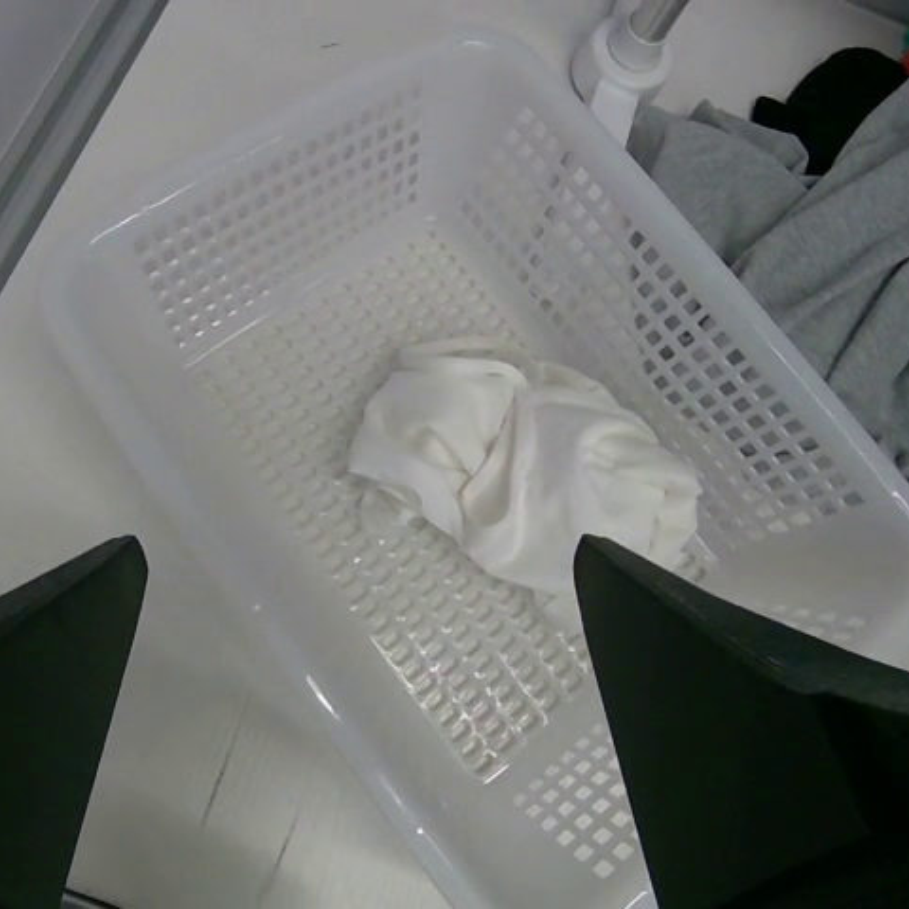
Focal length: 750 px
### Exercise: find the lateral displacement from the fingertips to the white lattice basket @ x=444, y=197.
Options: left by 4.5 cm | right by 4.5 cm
right by 4.5 cm

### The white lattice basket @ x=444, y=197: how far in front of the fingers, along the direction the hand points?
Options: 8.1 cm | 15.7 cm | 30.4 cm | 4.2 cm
30.4 cm

